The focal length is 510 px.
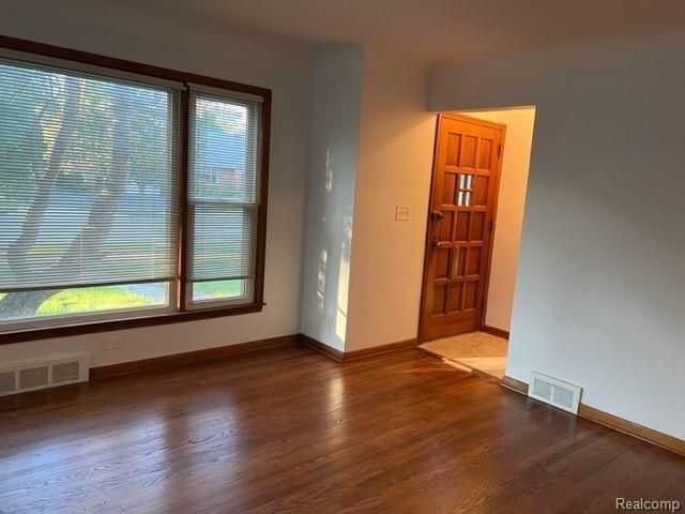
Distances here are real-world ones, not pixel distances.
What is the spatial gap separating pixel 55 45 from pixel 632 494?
383cm

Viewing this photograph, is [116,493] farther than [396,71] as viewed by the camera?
No

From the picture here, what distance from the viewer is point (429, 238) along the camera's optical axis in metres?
4.27

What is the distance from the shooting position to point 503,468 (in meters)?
2.54

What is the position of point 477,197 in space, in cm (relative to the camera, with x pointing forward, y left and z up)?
(462, -123, 54)

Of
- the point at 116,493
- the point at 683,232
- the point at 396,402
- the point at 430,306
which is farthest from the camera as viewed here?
the point at 430,306

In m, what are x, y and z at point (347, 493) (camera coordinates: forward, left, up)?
(2.26, -0.02, -1.05)

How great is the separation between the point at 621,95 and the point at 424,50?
1345mm

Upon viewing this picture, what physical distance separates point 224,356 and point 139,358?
63 cm

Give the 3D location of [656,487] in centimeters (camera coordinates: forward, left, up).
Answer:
(246, -152, -112)

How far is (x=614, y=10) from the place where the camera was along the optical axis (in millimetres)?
2535

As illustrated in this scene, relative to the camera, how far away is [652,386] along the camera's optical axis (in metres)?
2.90

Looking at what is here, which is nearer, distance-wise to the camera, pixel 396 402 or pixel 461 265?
pixel 396 402

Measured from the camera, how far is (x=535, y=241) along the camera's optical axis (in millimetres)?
3383

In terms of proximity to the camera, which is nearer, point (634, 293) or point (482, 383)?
point (634, 293)

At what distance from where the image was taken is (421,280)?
4324mm

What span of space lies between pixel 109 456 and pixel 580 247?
288 centimetres

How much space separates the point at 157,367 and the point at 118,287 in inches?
25.0

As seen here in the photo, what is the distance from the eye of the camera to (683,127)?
107 inches

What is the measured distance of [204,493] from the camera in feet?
7.22

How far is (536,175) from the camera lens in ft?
11.0

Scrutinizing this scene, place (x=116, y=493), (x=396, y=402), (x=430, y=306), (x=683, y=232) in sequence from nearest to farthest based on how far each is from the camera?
(x=116, y=493)
(x=683, y=232)
(x=396, y=402)
(x=430, y=306)

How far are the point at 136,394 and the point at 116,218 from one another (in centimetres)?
111
